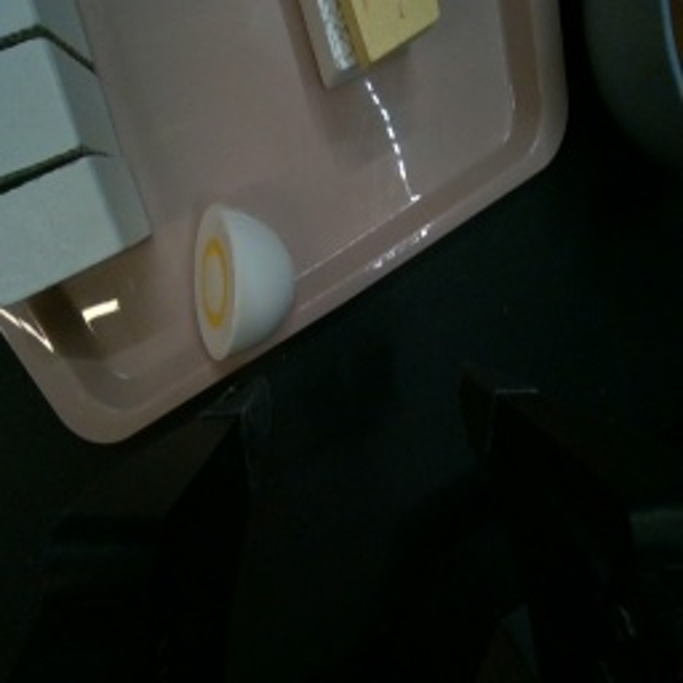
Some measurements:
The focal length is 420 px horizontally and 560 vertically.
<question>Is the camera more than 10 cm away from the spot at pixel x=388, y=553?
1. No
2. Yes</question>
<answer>2. Yes</answer>
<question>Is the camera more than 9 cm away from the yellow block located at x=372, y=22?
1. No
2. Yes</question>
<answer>2. Yes</answer>
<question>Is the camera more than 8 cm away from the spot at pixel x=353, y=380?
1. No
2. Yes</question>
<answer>2. Yes</answer>
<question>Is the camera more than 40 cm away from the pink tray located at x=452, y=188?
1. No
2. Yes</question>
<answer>1. No</answer>
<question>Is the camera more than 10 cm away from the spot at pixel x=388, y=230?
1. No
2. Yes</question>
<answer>2. Yes</answer>
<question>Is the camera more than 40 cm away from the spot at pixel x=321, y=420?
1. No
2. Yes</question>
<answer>1. No</answer>
